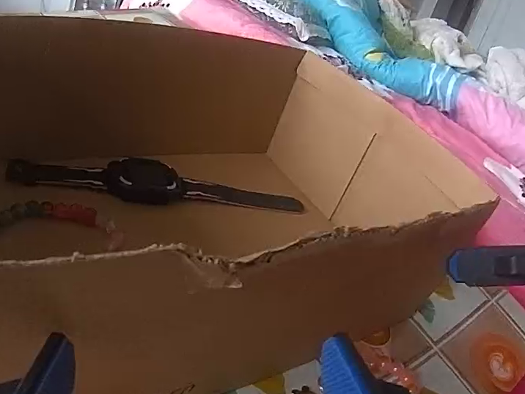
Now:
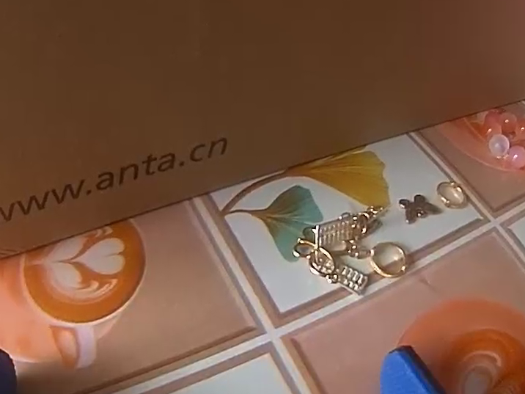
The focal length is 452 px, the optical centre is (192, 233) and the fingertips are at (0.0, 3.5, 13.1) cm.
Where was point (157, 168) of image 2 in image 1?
out of view
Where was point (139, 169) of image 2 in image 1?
out of view
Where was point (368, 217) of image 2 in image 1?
out of view
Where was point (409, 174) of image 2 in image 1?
[299, 372]
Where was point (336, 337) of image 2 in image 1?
out of view
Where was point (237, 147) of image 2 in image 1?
[200, 386]
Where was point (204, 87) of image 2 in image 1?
[193, 352]
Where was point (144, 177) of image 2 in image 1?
out of view
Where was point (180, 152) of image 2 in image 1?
out of view
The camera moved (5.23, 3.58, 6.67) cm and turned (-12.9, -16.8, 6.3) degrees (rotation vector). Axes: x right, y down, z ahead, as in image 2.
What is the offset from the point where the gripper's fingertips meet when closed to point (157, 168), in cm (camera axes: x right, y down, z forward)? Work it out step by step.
In image 1: out of view, so can't triangulate
Depth by eye: about 13.5 cm
Right of the camera = (x - centre x) * depth / focal length = (157 - 192) * 13.5 / 452 = -1.0 cm
Down from the camera = (y - centre y) * depth / focal length = (168 - 233) * 13.5 / 452 = -1.9 cm
Offset = (right, down, depth) - fingertips = (-1.0, -1.9, 13.5) - (0.0, 3.5, 13.1) = (-1.0, -5.4, 0.4) cm
Between the fingers? no
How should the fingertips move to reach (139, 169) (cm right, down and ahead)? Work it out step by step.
In image 1: out of view, so can't triangulate
Depth by eye: about 13.2 cm
Right of the camera = (x - centre x) * depth / focal length = (139 - 192) * 13.2 / 452 = -1.5 cm
Down from the camera = (y - centre y) * depth / focal length = (169 - 233) * 13.2 / 452 = -1.9 cm
Offset = (right, down, depth) - fingertips = (-1.5, -1.9, 13.2) - (0.0, 3.5, 13.1) = (-1.5, -5.4, 0.1) cm
Between the fingers? no
